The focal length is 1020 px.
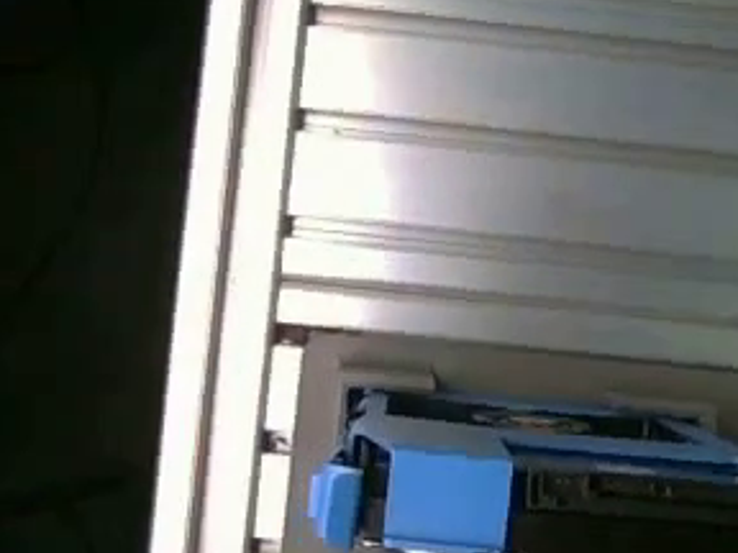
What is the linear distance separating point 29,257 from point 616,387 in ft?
3.163

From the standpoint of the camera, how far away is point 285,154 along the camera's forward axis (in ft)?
1.235

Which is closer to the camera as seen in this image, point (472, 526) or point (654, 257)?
point (472, 526)

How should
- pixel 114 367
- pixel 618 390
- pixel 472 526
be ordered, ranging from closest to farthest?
pixel 472 526
pixel 618 390
pixel 114 367

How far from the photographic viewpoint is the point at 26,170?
119.6 centimetres

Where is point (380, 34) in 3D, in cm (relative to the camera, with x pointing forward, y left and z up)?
(37.4, -0.5, 9.0)

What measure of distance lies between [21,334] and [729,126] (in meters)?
0.992

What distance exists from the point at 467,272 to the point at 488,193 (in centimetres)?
3.0

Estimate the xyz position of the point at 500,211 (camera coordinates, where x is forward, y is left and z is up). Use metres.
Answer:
(0.372, -0.049, 0.024)

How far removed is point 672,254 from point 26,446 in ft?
3.252

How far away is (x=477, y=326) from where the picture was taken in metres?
0.372

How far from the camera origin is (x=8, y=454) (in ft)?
3.929

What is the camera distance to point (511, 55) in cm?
37.2

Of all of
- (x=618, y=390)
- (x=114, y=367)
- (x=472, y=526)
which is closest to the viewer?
(x=472, y=526)

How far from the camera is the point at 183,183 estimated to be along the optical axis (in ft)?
3.927

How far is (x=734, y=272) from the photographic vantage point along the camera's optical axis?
0.369 meters

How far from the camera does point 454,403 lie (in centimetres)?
33.1

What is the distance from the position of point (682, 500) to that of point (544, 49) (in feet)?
0.665

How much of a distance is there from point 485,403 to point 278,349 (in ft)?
0.265

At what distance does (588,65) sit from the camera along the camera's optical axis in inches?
14.60

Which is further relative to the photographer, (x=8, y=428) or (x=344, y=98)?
(x=8, y=428)

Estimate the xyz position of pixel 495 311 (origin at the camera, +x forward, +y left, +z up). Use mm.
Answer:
(372, -47, -13)

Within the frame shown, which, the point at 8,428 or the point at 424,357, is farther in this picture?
the point at 8,428
